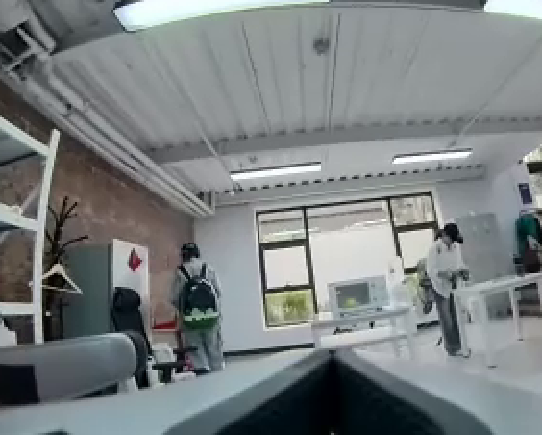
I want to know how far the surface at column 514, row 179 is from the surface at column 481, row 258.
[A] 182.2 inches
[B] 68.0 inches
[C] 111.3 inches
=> [B]
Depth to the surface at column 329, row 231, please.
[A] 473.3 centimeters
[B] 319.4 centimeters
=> [A]
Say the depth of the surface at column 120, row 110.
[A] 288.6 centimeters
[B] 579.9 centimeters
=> [A]
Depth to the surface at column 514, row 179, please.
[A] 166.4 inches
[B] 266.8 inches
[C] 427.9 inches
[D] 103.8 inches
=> [A]
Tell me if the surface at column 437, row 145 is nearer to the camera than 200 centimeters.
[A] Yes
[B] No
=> [B]
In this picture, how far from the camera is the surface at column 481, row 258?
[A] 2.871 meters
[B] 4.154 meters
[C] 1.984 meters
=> [B]
